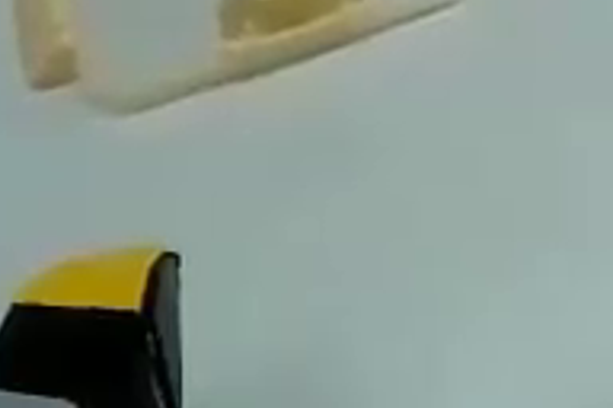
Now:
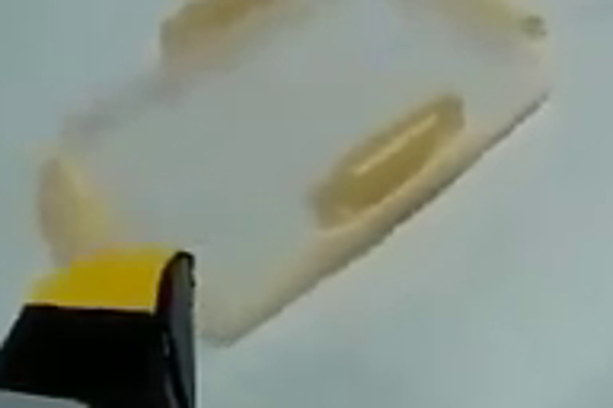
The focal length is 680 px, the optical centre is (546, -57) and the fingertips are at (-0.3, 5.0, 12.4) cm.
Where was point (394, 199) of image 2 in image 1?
[292, 32]
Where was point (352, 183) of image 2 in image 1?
[255, 3]
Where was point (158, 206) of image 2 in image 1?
[109, 6]
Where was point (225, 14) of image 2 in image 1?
out of view
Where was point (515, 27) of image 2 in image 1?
out of view
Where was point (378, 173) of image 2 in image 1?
[280, 3]
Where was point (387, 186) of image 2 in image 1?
[291, 19]
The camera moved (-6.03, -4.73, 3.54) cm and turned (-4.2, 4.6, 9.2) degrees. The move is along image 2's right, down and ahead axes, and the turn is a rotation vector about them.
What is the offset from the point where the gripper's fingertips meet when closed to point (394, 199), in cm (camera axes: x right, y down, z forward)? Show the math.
Match in image 1: (292, 32)
Lens distortion: large, but it mostly cancels out here
With the camera's turn undone = (292, 32) rotated by (4.2, -4.6, -9.2) degrees = (245, 29)
Disparity in y = 29 − 199 = -170 px
Pixels from centre = 29 − (-57) = 86 px
Depth = (focal length × move down − pixels from centre × move ahead) / disparity = (680 × (-4.73) − 86 × 3.54) / (-170) = (-3216.4 − 304.44) / (-170) = -3520.84 / (-170) = 20.7 cm
Right of the camera ≈ -5.0 cm
Down from the camera ≈ 8.4 cm
From the fingertips = (right, down, depth) − fingertips = (-5.0, 8.4, 20.7) − (-0.3, 5.0, 12.4) = (-4.7, 3.4, 8.3) cm
Would the fingertips close on that exact spot? no
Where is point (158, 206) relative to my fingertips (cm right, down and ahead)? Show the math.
Match in image 1: (109, 6)
Lens distortion: too large to triangulate
Depth by eye ≈ 18.6 cm
Right of the camera ≈ -12.9 cm
Down from the camera ≈ 8.7 cm
From the fingertips = (right, down, depth) − fingertips = (-12.9, 8.7, 18.6) − (-0.3, 5.0, 12.4) = (-12.6, 3.7, 6.2) cm
Would the fingertips close on that exact spot? no
